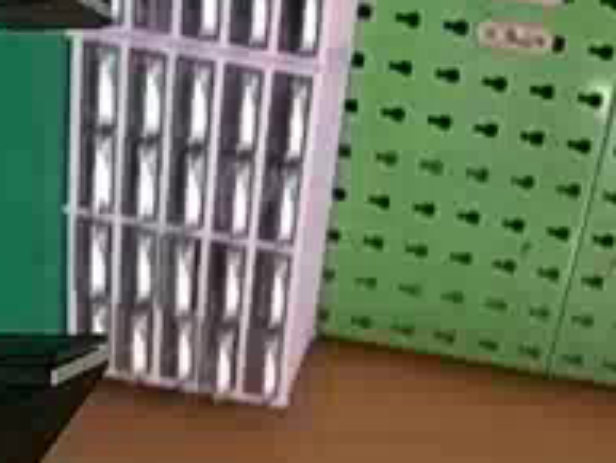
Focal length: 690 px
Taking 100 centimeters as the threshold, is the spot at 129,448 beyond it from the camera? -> No.
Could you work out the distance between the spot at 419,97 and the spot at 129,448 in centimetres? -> 52.5 centimeters
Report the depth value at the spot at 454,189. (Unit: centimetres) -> Its depth is about 88.3 centimeters.
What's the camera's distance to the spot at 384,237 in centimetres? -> 92.8 centimeters or so.
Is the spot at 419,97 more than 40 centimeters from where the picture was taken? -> Yes.
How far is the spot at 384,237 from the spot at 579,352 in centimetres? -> I'd say 31.6 centimeters.
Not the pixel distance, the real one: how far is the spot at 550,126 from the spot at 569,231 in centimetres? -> About 14.6 centimeters, straight-line.
